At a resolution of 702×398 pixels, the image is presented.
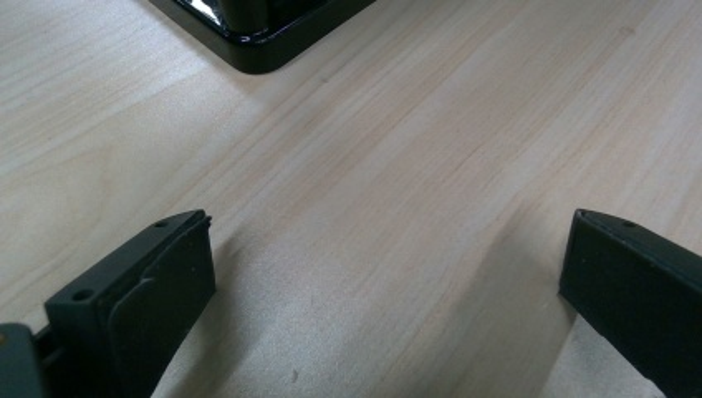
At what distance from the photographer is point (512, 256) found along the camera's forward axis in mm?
101

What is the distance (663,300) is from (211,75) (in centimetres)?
14.0

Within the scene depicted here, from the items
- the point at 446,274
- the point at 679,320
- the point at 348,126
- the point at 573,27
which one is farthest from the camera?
the point at 573,27

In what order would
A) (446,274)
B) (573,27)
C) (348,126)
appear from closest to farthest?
1. (446,274)
2. (348,126)
3. (573,27)

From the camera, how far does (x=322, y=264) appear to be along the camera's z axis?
3.92 inches

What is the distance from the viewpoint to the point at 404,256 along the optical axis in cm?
10.1

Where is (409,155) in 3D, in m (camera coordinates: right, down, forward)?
(0.019, -0.014, 0.116)

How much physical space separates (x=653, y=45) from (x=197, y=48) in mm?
176

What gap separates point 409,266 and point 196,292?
2.14 inches

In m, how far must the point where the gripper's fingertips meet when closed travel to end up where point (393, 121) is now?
0.035

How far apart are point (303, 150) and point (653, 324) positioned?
9.5 centimetres

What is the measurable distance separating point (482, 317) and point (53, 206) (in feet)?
0.418

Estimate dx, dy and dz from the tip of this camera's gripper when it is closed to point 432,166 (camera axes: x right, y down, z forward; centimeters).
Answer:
(1.6, -1.8, 0.0)

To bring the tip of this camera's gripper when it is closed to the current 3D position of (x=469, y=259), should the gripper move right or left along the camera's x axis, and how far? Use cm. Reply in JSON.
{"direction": "right", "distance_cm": 2.3}

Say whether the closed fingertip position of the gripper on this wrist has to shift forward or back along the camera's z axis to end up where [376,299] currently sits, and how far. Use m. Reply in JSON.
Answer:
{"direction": "back", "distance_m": 0.018}

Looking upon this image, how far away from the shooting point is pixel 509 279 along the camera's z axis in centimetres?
9.8

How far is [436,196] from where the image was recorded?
0.359 feet

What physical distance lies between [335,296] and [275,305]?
0.016m

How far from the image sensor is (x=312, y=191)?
11.0cm

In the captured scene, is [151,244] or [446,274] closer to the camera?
[151,244]

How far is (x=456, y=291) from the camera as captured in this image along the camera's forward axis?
0.097 m

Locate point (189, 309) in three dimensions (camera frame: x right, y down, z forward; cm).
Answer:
(-3.4, 2.3, 7.5)

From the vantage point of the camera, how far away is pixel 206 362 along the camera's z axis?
0.088 metres

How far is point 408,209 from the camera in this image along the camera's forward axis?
0.107 metres

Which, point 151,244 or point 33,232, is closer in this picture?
point 151,244

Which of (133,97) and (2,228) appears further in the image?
(133,97)

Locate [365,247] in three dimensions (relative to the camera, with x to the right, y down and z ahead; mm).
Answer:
(4, 14, 102)
